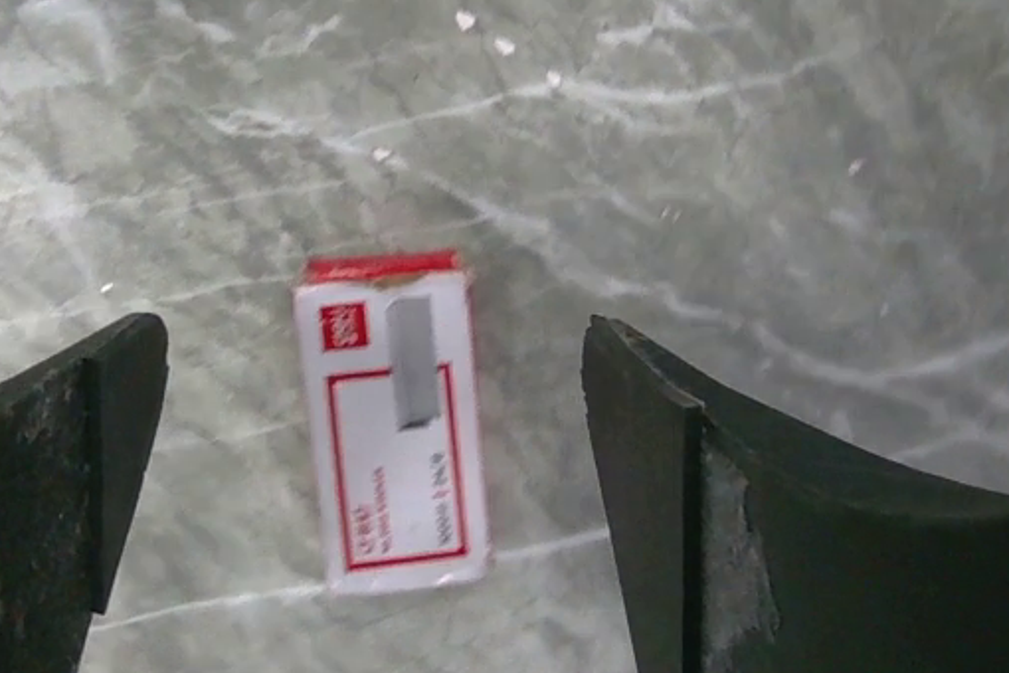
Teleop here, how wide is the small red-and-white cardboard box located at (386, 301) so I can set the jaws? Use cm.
4
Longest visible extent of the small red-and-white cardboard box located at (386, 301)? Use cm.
7
